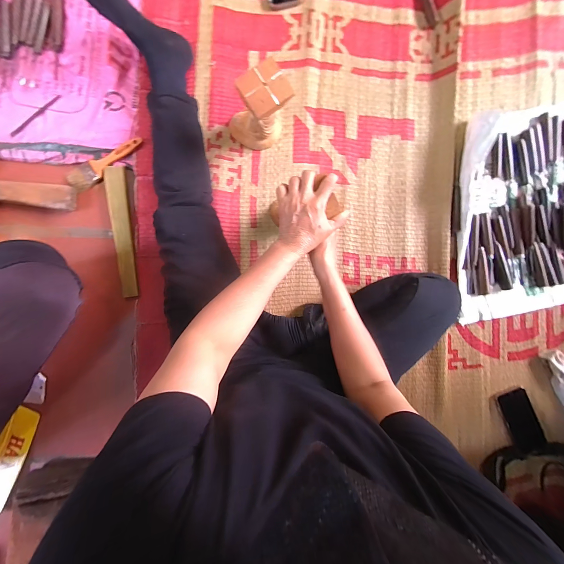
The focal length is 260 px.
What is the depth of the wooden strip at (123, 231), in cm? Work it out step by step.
Edge pixels: (118, 164), (123, 297)
Physical size across the view ~ 29.3 cm
Apparent size = sqrt((123 - 118)**2 + (297 - 164)**2) = 133 px
Distance from the camera = focal length * physical size / apparent size = 260 * 29.3 / 133 = 57.3 cm
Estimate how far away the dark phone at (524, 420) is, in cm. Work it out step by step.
Edge pixels: (509, 391), (533, 451)
Physical size across the view ~ 15.8 cm
Apparent size = sqrt((533 - 509)**2 + (451 - 391)**2) = 65 px
Distance from the camera = focal length * physical size / apparent size = 260 * 15.8 / 65 = 63.2 cm
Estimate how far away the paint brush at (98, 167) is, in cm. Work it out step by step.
Edge pixels: (67, 183), (143, 141)
Physical size across the view ~ 18.9 cm
Apparent size = sqrt((143 - 67)**2 + (183 - 141)**2) = 87 px
Distance from the camera = focal length * physical size / apparent size = 260 * 18.9 / 87 = 56.5 cm
